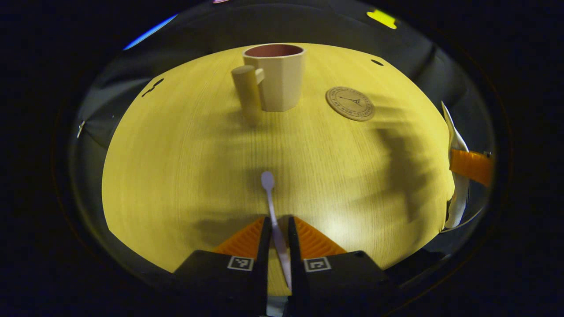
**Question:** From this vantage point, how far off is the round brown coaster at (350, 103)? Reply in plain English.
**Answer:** The round brown coaster at (350, 103) has a depth from the camera of 0.201 m.

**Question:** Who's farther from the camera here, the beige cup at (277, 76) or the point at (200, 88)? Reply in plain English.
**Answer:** Between the beige cup at (277, 76) and the point at (200, 88), the object deeper in the scene is the point at (200, 88).

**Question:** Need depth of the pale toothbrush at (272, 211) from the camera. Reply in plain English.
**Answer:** The distance between the lens and the pale toothbrush at (272, 211) is 0.145 m.

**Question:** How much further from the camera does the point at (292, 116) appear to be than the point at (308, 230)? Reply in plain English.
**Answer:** The range offset of the point at (292, 116) beyond the point at (308, 230) is 0.086 m.

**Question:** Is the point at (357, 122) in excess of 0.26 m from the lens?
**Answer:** nope

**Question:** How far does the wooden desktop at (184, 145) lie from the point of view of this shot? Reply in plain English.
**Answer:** The image puts the wooden desktop at (184, 145) at a depth of 0.182 m.

